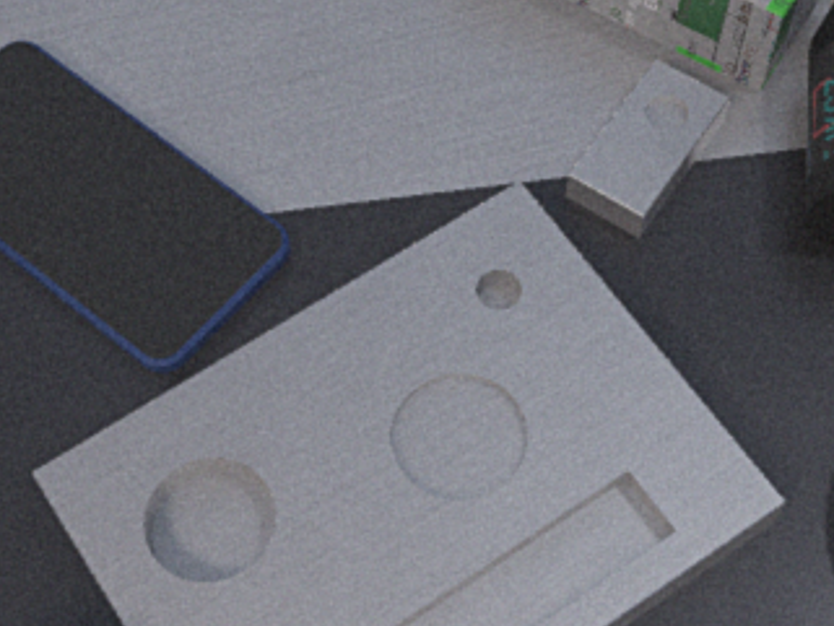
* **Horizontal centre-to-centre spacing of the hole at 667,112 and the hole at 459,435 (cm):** 15
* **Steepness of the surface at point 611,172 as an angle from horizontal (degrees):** 0
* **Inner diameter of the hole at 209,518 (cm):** 4
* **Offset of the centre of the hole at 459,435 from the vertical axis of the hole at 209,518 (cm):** 8
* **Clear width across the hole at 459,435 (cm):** 5
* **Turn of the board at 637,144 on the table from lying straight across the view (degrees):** 55
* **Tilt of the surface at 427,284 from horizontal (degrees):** 0
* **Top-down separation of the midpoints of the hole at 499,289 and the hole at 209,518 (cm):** 12
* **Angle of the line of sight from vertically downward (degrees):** 28
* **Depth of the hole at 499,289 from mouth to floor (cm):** 1
